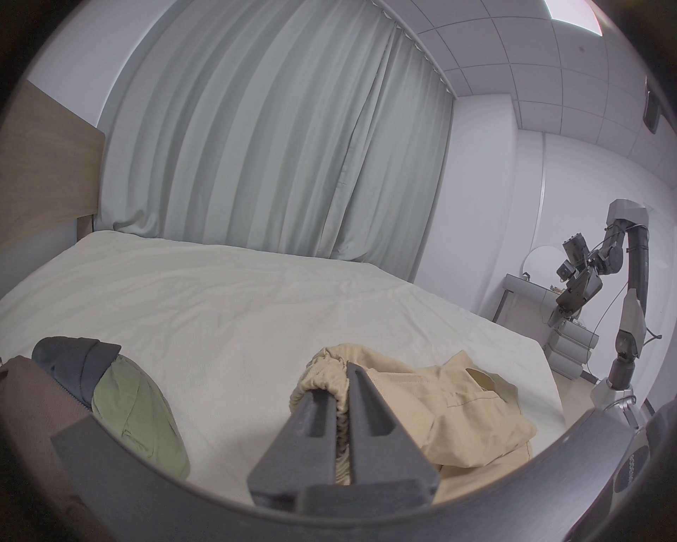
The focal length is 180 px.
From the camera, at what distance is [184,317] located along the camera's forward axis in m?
0.292

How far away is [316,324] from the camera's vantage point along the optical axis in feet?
1.426

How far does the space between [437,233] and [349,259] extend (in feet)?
4.048

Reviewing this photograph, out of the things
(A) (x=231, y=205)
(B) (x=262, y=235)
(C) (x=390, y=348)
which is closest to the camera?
(C) (x=390, y=348)

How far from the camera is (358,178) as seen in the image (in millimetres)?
1321

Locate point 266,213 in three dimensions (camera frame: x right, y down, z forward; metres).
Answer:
(-0.431, -0.348, 1.029)

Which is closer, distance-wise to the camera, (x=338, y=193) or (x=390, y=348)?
(x=390, y=348)

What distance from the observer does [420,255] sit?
6.839 ft

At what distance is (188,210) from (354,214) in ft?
3.660

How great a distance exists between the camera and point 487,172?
5.144ft

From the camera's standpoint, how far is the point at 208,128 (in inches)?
25.97

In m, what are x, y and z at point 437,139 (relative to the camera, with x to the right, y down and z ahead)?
(1.139, -1.514, 1.652)

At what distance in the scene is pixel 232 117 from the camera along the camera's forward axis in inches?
26.92

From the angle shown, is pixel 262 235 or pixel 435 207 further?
pixel 435 207

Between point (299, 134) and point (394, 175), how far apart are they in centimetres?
89.1

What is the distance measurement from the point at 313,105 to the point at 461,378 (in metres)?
1.428

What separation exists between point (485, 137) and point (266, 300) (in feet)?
9.176

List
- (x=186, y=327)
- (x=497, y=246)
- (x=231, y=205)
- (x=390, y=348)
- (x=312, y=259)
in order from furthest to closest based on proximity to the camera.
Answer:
1. (x=497, y=246)
2. (x=312, y=259)
3. (x=231, y=205)
4. (x=390, y=348)
5. (x=186, y=327)

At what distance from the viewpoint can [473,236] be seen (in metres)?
1.757

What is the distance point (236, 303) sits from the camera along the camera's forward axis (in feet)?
1.338

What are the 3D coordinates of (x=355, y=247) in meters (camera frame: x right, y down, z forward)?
(0.139, -0.193, 1.501)

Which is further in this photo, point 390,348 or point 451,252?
point 451,252

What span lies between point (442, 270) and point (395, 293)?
1.391 m
